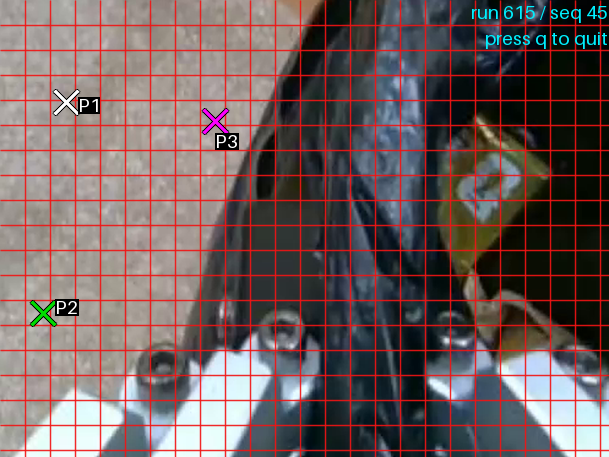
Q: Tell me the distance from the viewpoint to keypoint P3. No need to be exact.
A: 19in
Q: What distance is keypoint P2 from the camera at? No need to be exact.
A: 15in
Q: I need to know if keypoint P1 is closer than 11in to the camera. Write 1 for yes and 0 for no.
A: 0
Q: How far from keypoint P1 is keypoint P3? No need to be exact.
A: 5in
